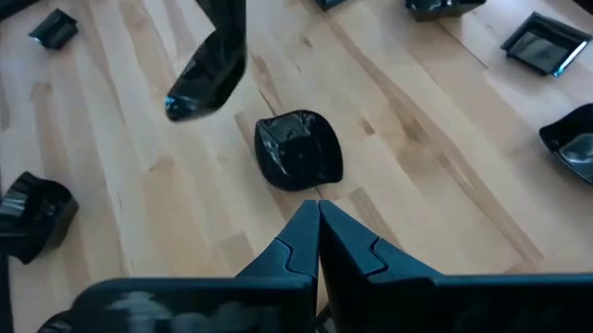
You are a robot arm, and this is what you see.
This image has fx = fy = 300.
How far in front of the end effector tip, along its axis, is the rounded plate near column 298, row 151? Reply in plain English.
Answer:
Estimated 0.197 m.
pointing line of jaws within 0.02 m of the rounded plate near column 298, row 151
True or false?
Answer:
false
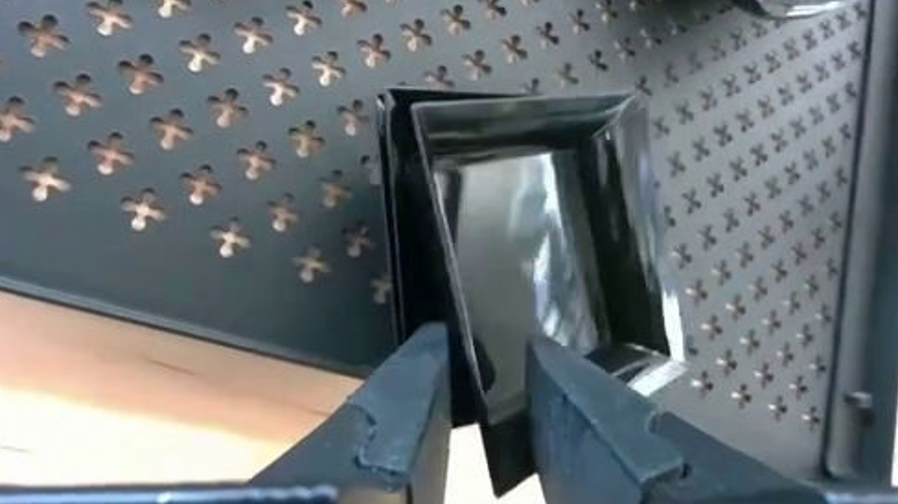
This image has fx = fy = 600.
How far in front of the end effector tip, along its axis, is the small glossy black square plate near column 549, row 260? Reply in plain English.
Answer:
Estimated 0.022 m.
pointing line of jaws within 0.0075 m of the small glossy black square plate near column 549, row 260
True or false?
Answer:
false
